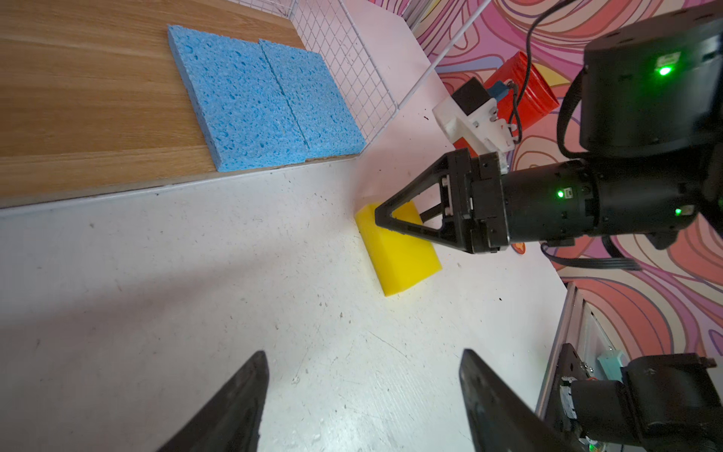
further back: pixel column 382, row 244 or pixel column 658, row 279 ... Pixel column 658, row 279
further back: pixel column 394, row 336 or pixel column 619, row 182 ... Pixel column 394, row 336
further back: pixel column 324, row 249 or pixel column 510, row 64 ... Pixel column 510, row 64
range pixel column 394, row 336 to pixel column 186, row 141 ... 226 mm
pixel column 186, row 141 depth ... 183 mm
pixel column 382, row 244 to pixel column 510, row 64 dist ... 379 mm
